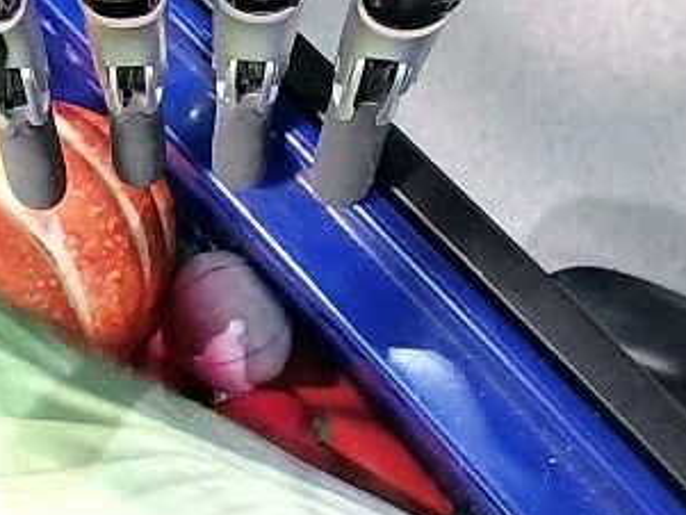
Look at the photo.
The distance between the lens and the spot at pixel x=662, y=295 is 21.8 inches.
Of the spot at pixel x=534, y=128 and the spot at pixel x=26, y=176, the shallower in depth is the spot at pixel x=26, y=176.
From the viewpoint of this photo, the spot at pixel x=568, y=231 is 22.6 inches away.
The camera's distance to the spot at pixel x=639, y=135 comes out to 22.9 inches.
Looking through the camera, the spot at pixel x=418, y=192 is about 7.2 inches away.
